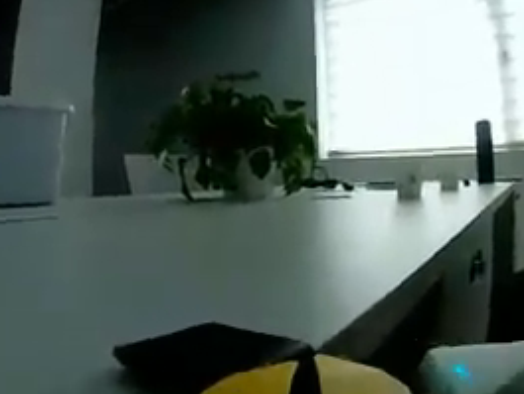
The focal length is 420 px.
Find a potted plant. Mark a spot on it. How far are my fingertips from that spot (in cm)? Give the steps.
Where the fingertips would meet: pixel (295, 318), depth: about 12.4 cm
Potted plant: pixel (226, 139), depth: about 98.7 cm
Ahead = object depth - fingertip depth = 98.7 - 12.4 = 86.3 cm
Right of the fingertips: about -18.3 cm
Down from the fingertips: about -9.2 cm
Distance = sqrt(ahead^2 + right^2 + down^2) = sqrt(86.3^2 + (-18.3)^2 + (-9.2)^2) = 88.7 cm
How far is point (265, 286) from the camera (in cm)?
24.4
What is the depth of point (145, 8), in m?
3.711
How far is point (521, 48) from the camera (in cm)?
207.8
